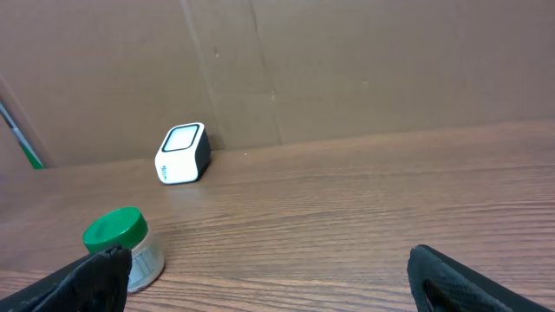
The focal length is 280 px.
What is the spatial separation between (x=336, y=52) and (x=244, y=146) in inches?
11.83

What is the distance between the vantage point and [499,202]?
1.146ft

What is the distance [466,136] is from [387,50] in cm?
21.5

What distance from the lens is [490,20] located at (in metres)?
0.47

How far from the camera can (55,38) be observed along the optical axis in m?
0.68

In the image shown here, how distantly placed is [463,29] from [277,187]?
1.388ft

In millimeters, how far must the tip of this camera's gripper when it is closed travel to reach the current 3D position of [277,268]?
254

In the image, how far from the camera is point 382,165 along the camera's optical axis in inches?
19.03

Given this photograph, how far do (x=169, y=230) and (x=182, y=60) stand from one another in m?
0.38

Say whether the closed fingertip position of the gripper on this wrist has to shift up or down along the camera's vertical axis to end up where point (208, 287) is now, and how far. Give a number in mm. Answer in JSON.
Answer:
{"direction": "down", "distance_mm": 119}

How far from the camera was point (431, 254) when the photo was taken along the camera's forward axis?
0.272ft

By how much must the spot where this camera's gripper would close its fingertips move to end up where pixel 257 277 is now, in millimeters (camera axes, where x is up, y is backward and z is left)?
(-107, -228, 20)

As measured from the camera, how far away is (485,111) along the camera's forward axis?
53.5cm

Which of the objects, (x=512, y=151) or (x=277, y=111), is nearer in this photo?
(x=512, y=151)

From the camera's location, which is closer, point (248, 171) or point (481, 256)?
point (481, 256)

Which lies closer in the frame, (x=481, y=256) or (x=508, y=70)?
(x=481, y=256)

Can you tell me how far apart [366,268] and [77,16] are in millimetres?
780

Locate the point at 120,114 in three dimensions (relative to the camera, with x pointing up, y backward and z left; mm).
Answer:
(105, -737, 406)

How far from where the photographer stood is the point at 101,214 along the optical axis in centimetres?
53.5

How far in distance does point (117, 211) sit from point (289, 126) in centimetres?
39.3

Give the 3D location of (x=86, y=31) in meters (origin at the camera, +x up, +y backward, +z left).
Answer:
(0.288, -0.649, 0.440)

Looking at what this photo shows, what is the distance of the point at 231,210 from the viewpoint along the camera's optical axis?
17.95 inches

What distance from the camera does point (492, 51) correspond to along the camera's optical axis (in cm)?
48.9

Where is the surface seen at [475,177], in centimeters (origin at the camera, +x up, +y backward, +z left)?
(-3.2, -40.3, -29.0)

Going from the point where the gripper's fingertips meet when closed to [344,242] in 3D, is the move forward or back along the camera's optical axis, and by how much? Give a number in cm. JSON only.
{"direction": "forward", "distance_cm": 24.8}

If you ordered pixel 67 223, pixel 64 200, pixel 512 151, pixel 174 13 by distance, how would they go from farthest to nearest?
pixel 64 200
pixel 174 13
pixel 67 223
pixel 512 151

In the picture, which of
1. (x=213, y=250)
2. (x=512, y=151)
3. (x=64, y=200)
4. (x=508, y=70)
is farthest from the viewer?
(x=64, y=200)
